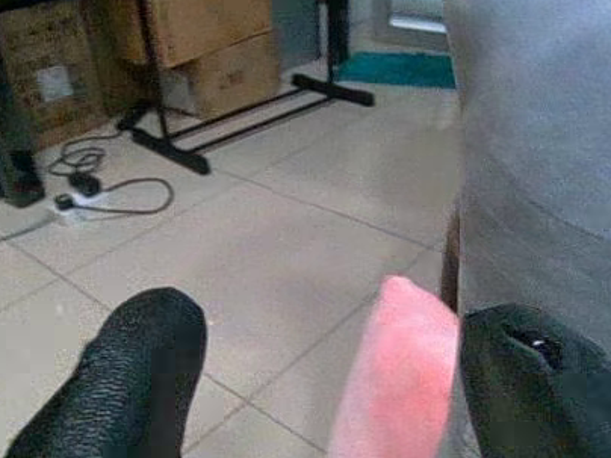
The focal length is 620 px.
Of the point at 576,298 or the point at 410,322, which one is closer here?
the point at 576,298

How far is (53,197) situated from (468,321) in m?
1.631

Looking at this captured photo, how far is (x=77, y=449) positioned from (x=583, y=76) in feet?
0.750

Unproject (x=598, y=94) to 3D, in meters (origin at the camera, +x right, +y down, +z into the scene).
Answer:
(0.106, -0.048, 0.232)

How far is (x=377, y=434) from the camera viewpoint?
601 millimetres

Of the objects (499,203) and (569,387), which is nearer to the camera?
(569,387)

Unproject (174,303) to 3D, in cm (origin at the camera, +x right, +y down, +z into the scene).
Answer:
(-1.9, 1.1, 8.9)

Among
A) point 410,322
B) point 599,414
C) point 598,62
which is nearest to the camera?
point 599,414

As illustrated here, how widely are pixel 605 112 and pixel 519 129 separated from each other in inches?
1.26

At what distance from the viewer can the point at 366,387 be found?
632mm

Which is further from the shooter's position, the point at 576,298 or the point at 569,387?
the point at 576,298

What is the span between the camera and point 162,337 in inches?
3.07

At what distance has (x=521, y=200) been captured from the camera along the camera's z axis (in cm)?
25.7

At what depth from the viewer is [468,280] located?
0.316m

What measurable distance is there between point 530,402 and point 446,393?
49.9 centimetres

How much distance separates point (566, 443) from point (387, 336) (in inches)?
22.91

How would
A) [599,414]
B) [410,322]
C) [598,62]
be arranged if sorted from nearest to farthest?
[599,414]
[598,62]
[410,322]

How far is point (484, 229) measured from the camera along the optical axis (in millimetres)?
284

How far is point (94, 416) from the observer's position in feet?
0.207

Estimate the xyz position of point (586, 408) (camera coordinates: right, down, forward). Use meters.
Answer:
(0.031, 0.020, 0.068)

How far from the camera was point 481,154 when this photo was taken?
0.271 m

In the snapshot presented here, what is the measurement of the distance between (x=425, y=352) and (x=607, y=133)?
1.295ft

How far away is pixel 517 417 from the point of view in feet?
0.261
